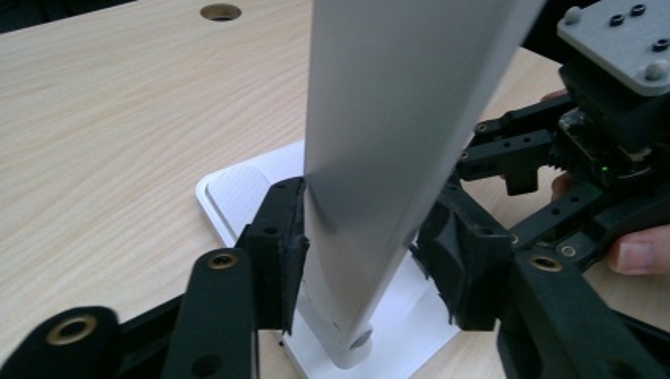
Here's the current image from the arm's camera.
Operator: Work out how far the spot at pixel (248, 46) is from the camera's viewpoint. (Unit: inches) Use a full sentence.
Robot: The spot at pixel (248, 46) appears at a camera distance of 14.7 inches.
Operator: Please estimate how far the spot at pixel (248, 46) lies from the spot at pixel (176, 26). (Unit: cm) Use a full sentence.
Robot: The 3D distance between the spot at pixel (248, 46) and the spot at pixel (176, 26) comes to 9.3 centimeters.
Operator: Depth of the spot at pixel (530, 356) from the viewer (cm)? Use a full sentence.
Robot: The spot at pixel (530, 356) has a depth from the camera of 6.6 centimeters.
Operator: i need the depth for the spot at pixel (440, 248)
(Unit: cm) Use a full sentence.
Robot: Measured from the camera, the spot at pixel (440, 248) is 8.2 centimeters away.
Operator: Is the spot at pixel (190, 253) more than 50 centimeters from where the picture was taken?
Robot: nope
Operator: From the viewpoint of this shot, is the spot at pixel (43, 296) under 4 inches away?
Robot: nope
